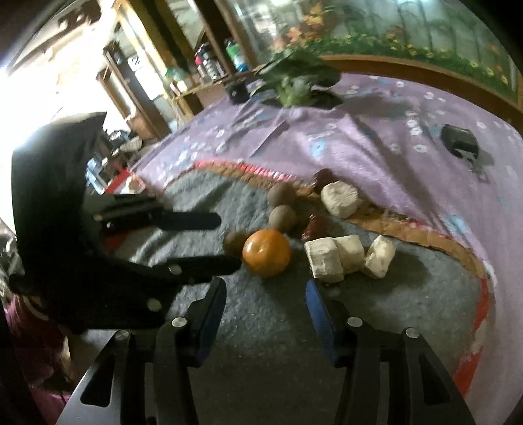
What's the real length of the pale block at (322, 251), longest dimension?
3 centimeters
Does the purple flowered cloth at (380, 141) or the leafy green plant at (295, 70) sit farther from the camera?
the leafy green plant
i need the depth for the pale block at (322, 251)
12 centimeters
